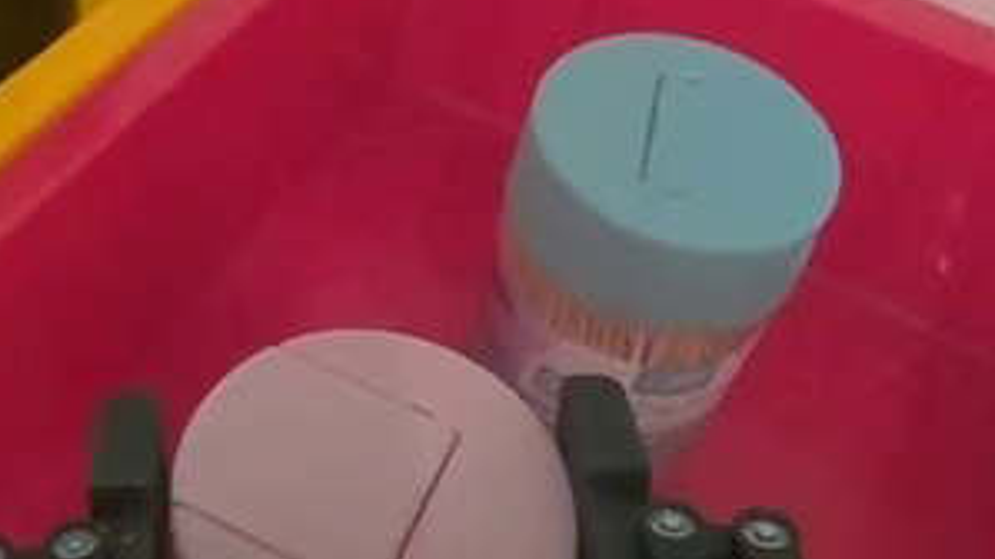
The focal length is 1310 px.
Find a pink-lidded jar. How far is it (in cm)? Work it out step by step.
Position in the image: (361, 517)
Edge pixels: (175, 532), (570, 505)
Size in pixels = sqrt((570 - 175)**2 + (532 - 505)**2) = 396 px
Real size ~ 4.8 cm
Depth = focal length * real size / size in pixels = 1310 * 4.8 / 396 = 15.9 cm
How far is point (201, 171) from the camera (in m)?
0.246
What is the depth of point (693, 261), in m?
0.188
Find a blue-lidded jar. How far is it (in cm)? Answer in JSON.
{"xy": [667, 191], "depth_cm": 19.4}
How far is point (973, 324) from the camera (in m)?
0.274
